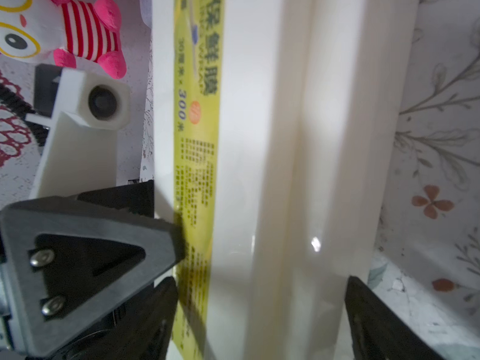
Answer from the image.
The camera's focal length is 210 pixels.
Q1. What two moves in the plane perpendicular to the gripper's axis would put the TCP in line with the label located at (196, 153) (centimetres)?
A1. left 2.6 and up 5.8

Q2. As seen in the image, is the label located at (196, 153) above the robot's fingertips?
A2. yes

